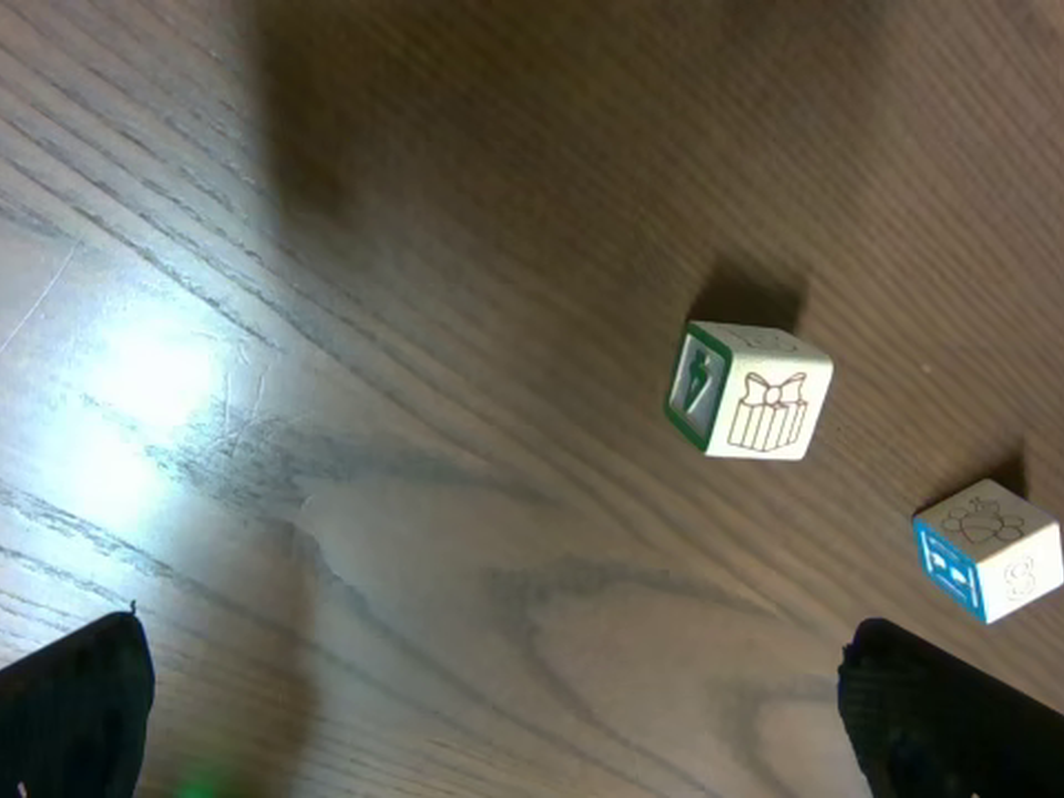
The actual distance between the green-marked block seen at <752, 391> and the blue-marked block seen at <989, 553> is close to 11.6 cm.
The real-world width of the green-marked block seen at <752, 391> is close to 4.0 cm.
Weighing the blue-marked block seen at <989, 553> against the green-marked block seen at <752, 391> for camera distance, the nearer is the green-marked block.
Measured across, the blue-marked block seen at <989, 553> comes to 4.5 cm.
